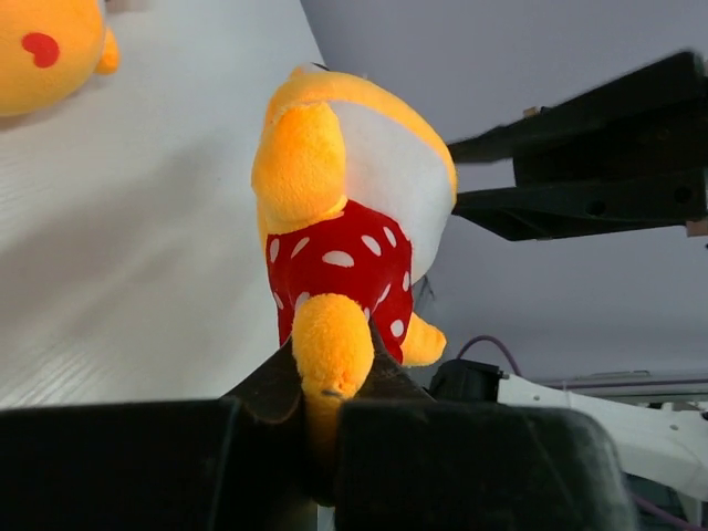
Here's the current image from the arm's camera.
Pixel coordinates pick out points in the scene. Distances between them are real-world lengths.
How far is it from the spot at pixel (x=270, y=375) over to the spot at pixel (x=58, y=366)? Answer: 20.4cm
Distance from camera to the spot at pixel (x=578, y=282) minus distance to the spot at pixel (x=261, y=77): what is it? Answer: 22.2cm
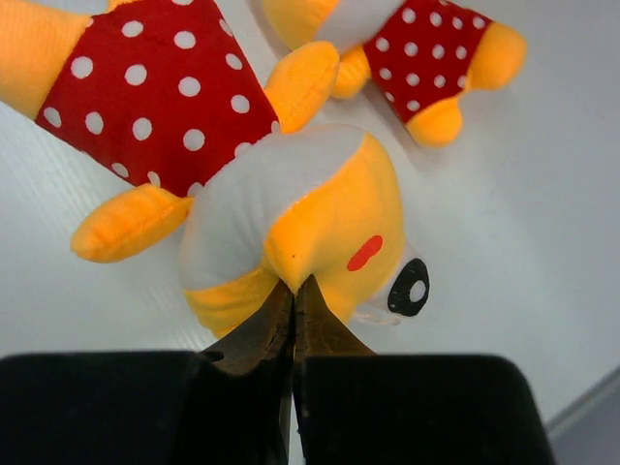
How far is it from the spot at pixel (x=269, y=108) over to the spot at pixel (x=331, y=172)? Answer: 4.6cm
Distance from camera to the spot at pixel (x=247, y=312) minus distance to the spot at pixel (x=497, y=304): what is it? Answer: -18.9cm
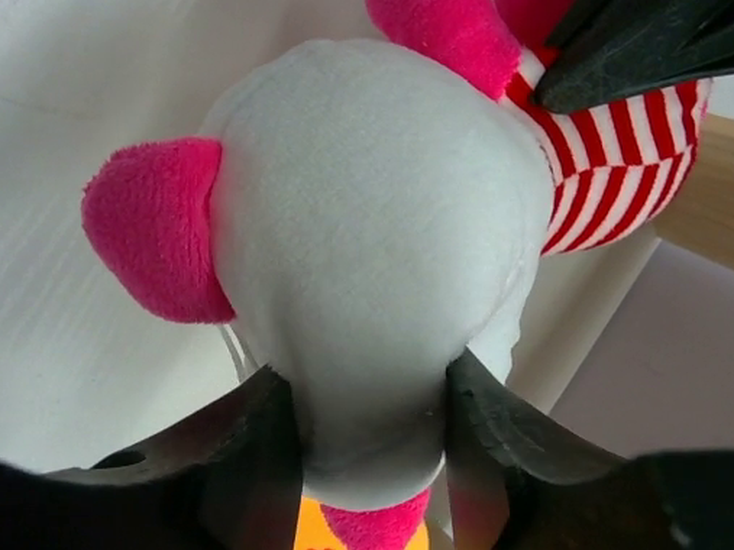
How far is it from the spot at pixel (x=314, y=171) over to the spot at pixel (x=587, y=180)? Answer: 8.8cm
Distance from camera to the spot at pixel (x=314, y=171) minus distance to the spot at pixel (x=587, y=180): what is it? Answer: -4.7cm
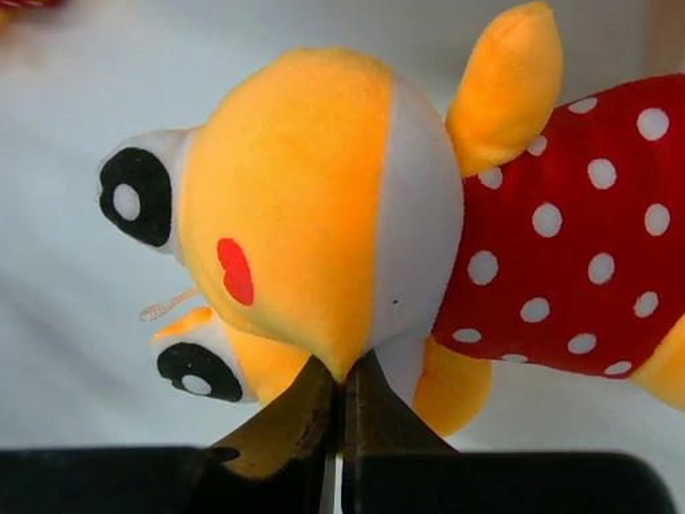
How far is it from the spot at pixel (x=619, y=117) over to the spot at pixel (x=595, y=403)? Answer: 14.4cm
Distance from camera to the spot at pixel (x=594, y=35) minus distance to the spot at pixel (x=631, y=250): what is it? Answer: 11.3cm
